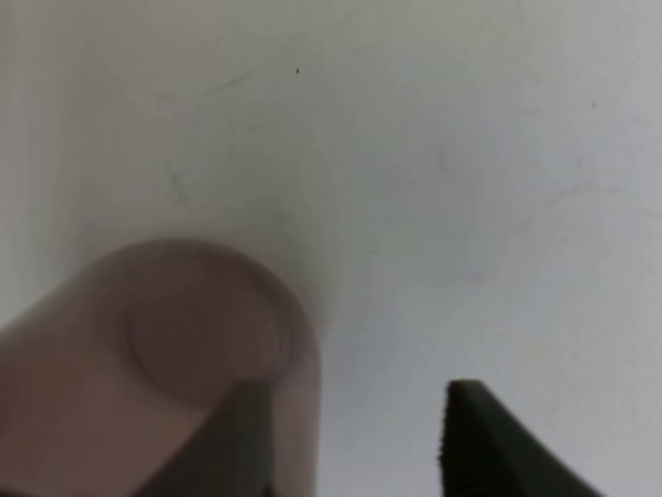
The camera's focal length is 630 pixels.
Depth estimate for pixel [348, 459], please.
Approx. 17.6 cm
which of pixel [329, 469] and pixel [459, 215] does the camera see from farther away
Pixel [329, 469]
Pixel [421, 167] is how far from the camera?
Approx. 14.7 cm
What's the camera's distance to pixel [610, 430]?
Approx. 15.8 cm
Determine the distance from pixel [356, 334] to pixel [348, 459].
Approx. 3.8 cm
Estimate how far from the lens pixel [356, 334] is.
Approx. 16.4 cm
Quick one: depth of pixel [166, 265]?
Approx. 16.7 cm
